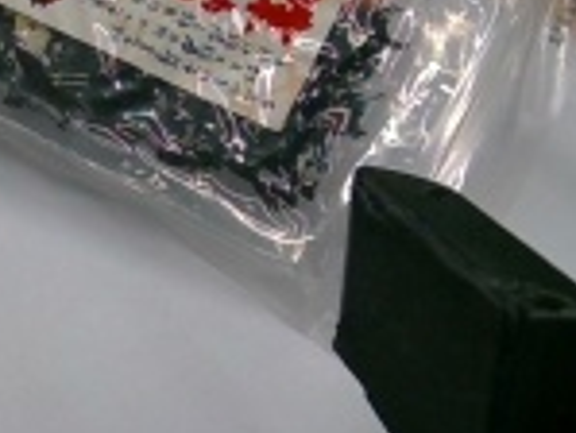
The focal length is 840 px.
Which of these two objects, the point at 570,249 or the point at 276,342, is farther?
the point at 570,249

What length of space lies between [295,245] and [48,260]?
0.281 feet

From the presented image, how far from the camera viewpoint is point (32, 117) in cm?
29.4

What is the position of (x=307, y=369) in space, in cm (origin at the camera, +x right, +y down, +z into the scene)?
(0.5, 4.8, 28.0)

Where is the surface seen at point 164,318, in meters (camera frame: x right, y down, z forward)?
(-0.041, 0.034, 0.278)

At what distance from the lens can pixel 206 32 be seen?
0.971 feet

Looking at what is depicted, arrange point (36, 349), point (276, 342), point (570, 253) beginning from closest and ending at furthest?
1. point (36, 349)
2. point (276, 342)
3. point (570, 253)

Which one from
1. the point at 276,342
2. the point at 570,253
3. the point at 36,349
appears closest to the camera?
the point at 36,349

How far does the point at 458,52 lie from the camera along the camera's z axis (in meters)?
0.32

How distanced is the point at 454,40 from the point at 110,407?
175mm

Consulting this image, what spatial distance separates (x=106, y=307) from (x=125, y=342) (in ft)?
0.05

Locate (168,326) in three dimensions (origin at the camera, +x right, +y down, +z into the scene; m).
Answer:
(-0.039, 0.036, 0.277)

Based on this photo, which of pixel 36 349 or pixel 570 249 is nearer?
pixel 36 349

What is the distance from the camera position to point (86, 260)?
0.28m

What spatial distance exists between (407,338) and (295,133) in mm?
216

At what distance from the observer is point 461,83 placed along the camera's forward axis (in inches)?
12.52

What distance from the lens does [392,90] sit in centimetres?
30.9

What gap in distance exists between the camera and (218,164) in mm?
298

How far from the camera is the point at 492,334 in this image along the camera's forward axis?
77 millimetres

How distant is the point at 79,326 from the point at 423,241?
7.84 inches

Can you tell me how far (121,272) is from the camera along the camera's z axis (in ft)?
0.94

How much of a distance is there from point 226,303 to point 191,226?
3.1 centimetres
